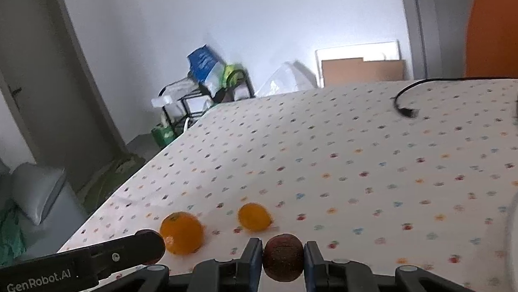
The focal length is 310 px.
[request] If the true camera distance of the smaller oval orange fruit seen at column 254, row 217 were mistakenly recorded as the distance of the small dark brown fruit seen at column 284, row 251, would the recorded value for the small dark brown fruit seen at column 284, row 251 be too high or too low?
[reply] too high
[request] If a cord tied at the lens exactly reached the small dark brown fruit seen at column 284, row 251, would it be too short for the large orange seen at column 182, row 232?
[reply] yes
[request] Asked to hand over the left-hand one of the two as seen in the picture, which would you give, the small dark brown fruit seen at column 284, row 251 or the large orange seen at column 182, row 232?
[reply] the large orange
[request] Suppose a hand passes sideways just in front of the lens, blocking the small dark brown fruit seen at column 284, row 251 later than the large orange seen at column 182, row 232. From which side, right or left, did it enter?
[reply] left
